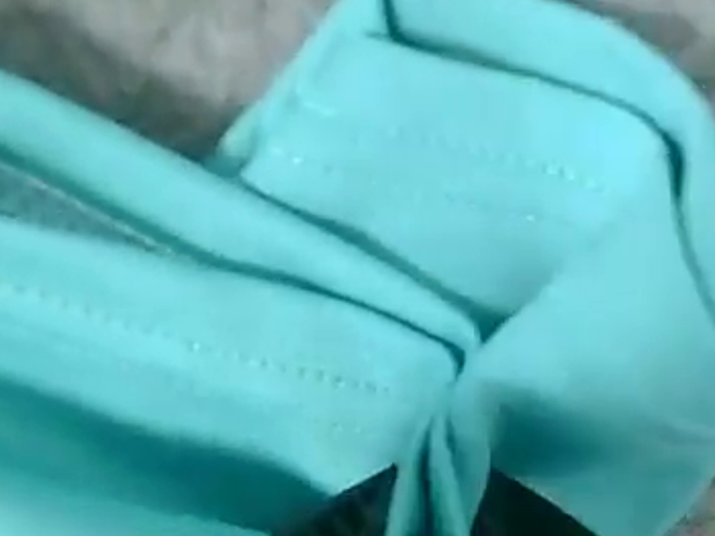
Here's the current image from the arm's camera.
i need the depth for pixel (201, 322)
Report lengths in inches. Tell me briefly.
Looks like 4.6 inches.

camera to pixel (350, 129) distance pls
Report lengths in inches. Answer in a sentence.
It's roughly 4.4 inches from the lens.

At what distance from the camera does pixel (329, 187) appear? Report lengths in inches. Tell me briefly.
Looks like 4.5 inches.

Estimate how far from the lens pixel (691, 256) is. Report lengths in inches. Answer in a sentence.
It's roughly 4.1 inches from the lens.

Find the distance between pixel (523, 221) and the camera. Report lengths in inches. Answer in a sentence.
Its depth is about 4.4 inches.

